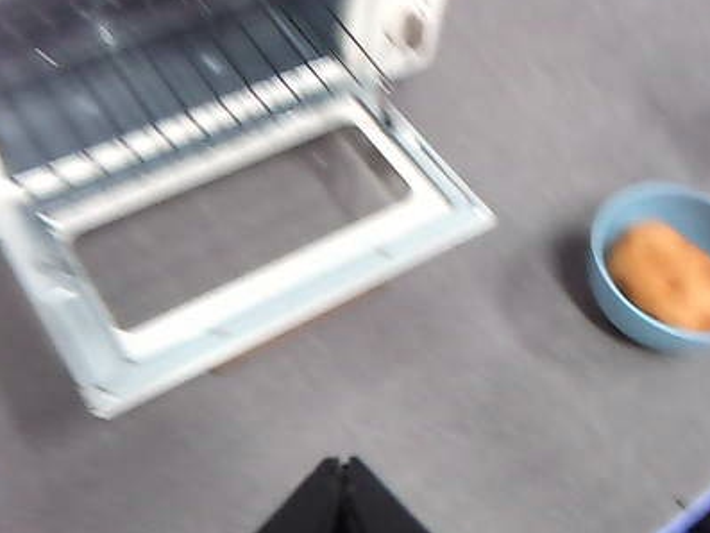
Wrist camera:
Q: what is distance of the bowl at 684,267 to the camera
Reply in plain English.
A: Measured from the camera, the bowl at 684,267 is 53.2 cm away.
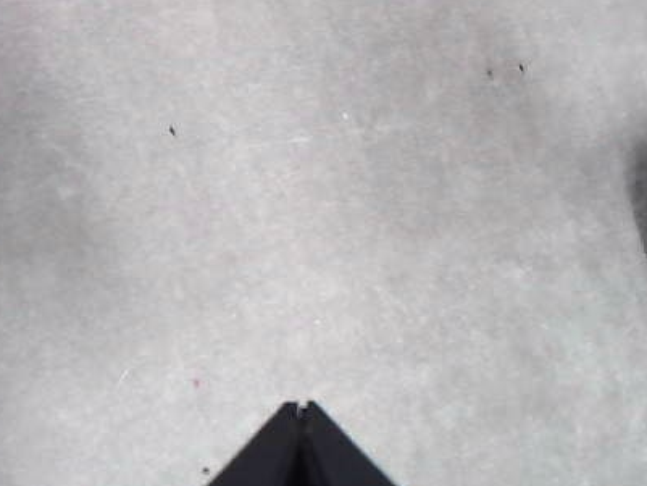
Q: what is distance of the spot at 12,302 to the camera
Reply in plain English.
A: Measured from the camera, the spot at 12,302 is 28.0 cm away.
